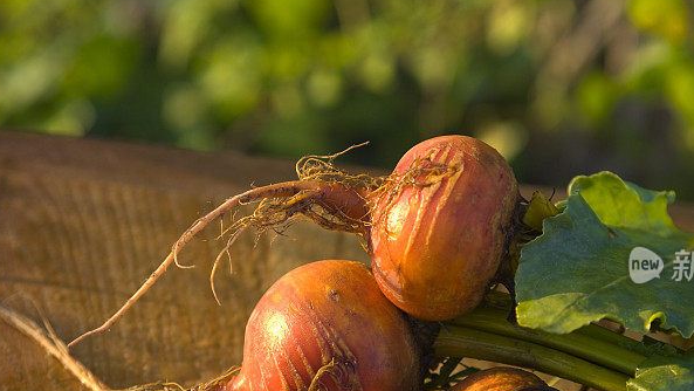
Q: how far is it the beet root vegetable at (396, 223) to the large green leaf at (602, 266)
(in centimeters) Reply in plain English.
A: In the real scene, the beet root vegetable at (396, 223) and the large green leaf at (602, 266) are separated by 7.7 cm, point to point.
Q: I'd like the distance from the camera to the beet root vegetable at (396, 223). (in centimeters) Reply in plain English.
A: Relative to the camera, the beet root vegetable at (396, 223) sits at a depth of 46.1 cm.
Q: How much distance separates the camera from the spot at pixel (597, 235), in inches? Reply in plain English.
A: In camera coordinates, the spot at pixel (597, 235) has a depth of 18.5 in.
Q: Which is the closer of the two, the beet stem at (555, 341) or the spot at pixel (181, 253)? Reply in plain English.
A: Weighing the beet stem at (555, 341) against the spot at pixel (181, 253) for camera distance, the nearer is the beet stem at (555, 341).
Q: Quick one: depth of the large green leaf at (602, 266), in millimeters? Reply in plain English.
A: The large green leaf at (602, 266) lies at roughly 461 mm from the camera.
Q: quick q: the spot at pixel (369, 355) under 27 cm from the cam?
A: No
